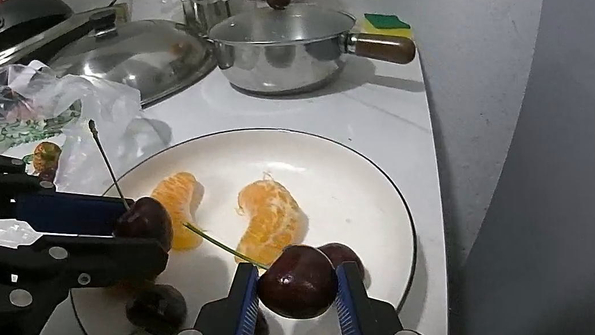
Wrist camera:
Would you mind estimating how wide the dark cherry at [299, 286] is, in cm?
Approx. 2.4 centimetres.
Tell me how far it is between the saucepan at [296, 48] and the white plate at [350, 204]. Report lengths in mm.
Approx. 178 millimetres.
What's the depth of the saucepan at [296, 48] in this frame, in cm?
Approx. 32.1 centimetres.
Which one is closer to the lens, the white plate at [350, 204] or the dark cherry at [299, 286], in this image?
The dark cherry.
